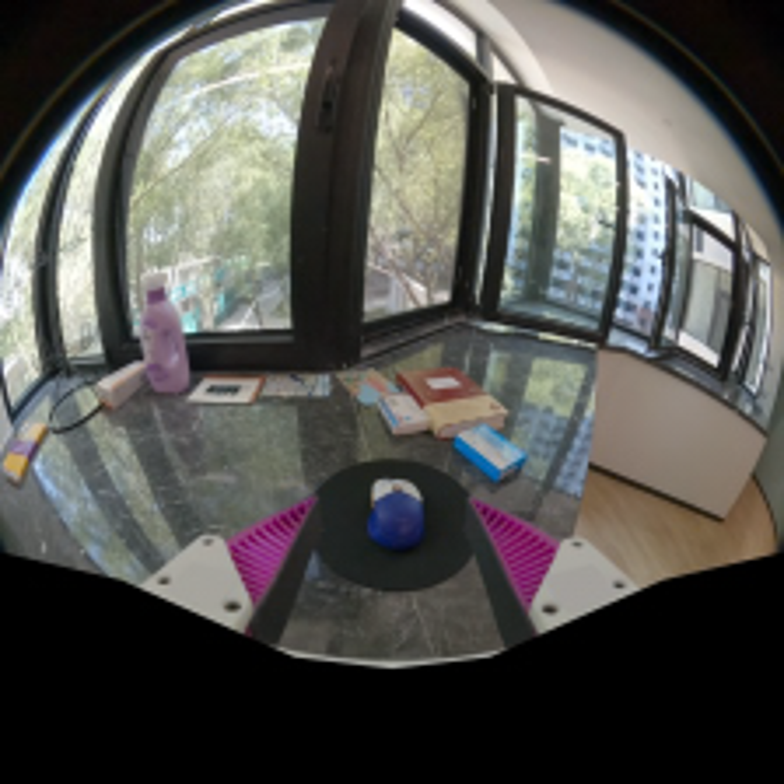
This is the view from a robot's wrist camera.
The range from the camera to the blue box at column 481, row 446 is 470 mm.
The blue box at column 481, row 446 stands 27 mm high.
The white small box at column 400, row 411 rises 22 mm from the countertop.
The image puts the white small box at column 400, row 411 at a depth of 554 mm.
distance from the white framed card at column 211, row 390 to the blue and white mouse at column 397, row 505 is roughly 503 mm
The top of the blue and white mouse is 47 mm above the countertop.
